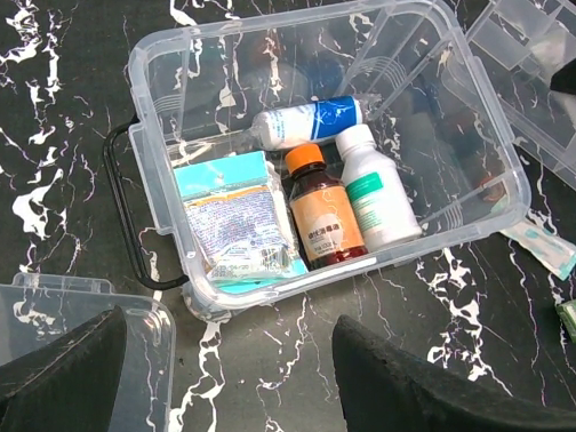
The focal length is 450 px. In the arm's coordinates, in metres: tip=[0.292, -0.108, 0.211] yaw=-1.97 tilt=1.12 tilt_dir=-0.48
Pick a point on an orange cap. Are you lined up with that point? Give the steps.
Orange cap: pixel (306, 153)
Going straight down, the gripper lands at: (186, 354)
Gap right in the image: about 0.086 m
Gap up in the image: about 0.151 m
Image right, in the arm's axes = (cos(yaw), sin(yaw)) = (cos(-1.97), sin(-1.97)) = (-0.389, -0.921)
Image up, in the arm's axes = (-sin(yaw), cos(yaw)) = (0.921, -0.389)
Move = gap right * image right + gap up * image up = 0.086 * (-0.389, -0.921) + 0.151 * (0.921, -0.389) = (0.106, -0.138) m
New position = tip + move = (0.292, -0.108) + (0.106, -0.138) = (0.398, -0.246) m
Length of the move = sqrt(0.106^2 + (-0.138)^2) = 0.174 m
Lined up (within 0.02 m)? 0.174 >= 0.02, so no
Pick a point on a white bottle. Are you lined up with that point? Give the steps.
White bottle: pixel (375, 191)
Going straight down, the gripper lands at: (186, 354)
Gap right in the image: about 0.137 m
Gap up in the image: about 0.121 m
Image right, in the arm's axes = (cos(yaw), sin(yaw)) = (cos(-1.97), sin(-1.97)) = (-0.389, -0.921)
Image up, in the arm's axes = (-sin(yaw), cos(yaw)) = (0.921, -0.389)
Move = gap right * image right + gap up * image up = 0.137 * (-0.389, -0.921) + 0.121 * (0.921, -0.389) = (0.058, -0.173) m
New position = tip + move = (0.292, -0.108) + (0.058, -0.173) = (0.350, -0.281) m
Length of the move = sqrt(0.058^2 + (-0.173)^2) = 0.182 m
Lined up (within 0.02 m)? 0.182 >= 0.02, so no
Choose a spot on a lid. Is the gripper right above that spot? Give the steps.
Lid: pixel (358, 134)
Going straight down, the gripper lands at: (186, 354)
Gap right in the image: about 0.129 m
Gap up in the image: about 0.173 m
Image right, in the arm's axes = (cos(yaw), sin(yaw)) = (cos(-1.97), sin(-1.97)) = (-0.389, -0.921)
Image up, in the arm's axes = (-sin(yaw), cos(yaw)) = (0.921, -0.389)
Move = gap right * image right + gap up * image up = 0.129 * (-0.389, -0.921) + 0.173 * (0.921, -0.389) = (0.109, -0.186) m
New position = tip + move = (0.292, -0.108) + (0.109, -0.186) = (0.401, -0.294) m
Length of the move = sqrt(0.109^2 + (-0.186)^2) = 0.216 m
Lined up (within 0.02 m)? 0.216 >= 0.02, so no
